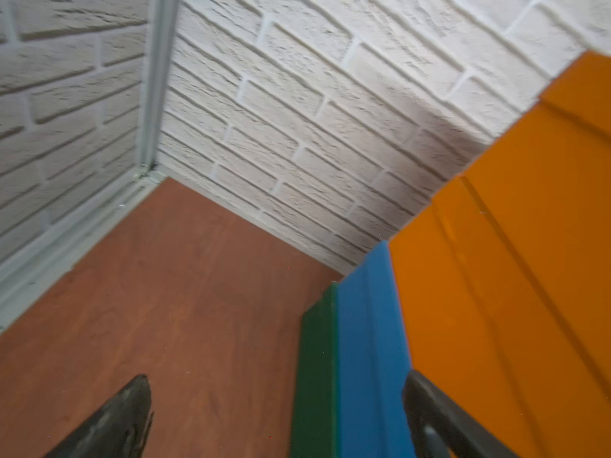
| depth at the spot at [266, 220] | 63cm. |
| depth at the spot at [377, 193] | 58cm. |
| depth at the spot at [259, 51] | 45cm. |
